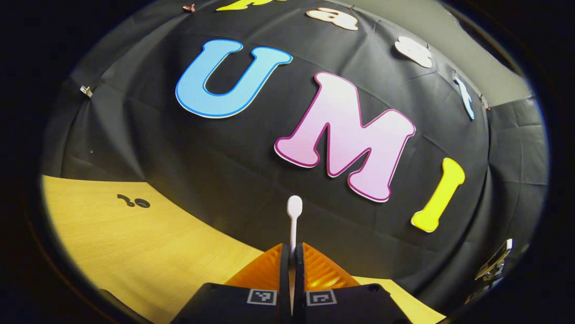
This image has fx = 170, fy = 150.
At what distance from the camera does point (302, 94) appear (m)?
0.426 m
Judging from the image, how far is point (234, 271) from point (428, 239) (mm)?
669 mm
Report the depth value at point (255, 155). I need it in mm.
430 mm
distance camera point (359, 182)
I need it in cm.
42.3 cm
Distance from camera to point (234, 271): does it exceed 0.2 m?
Yes
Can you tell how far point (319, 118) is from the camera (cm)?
42.5 cm
